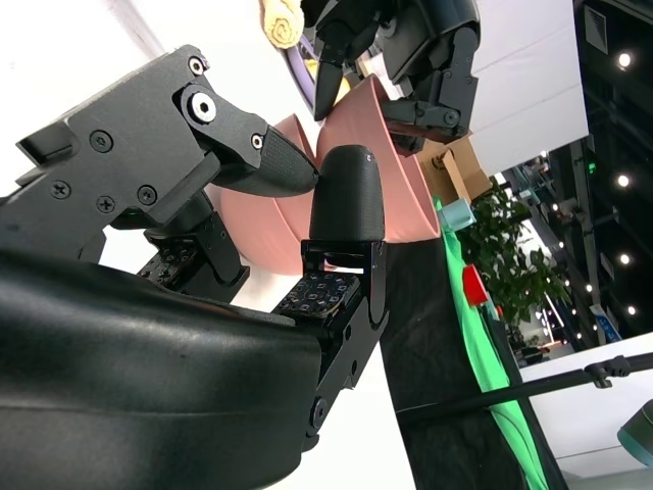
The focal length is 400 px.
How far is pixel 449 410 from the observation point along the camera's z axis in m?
0.787

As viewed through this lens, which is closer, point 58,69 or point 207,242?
point 207,242

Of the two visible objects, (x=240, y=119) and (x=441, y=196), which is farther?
(x=441, y=196)

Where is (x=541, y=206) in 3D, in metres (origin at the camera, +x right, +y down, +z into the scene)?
(2.314, -0.443, 4.364)

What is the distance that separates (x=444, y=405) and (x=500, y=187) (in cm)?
335.9

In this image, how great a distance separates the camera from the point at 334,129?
28.1 centimetres

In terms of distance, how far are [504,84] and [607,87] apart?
87.54 inches

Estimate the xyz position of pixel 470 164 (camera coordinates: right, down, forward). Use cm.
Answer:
(71.3, -41.5, 202.1)

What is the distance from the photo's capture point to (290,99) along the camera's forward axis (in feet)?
2.072

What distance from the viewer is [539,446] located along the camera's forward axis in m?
0.929

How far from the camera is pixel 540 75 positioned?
2.004 meters

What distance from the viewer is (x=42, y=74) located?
19.0 cm

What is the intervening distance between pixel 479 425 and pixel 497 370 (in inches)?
6.22

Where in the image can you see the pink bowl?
(400,194)

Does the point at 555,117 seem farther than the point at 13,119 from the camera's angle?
Yes

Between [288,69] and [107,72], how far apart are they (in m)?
0.519

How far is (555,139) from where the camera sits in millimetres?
2224

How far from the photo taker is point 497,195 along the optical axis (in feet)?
11.692
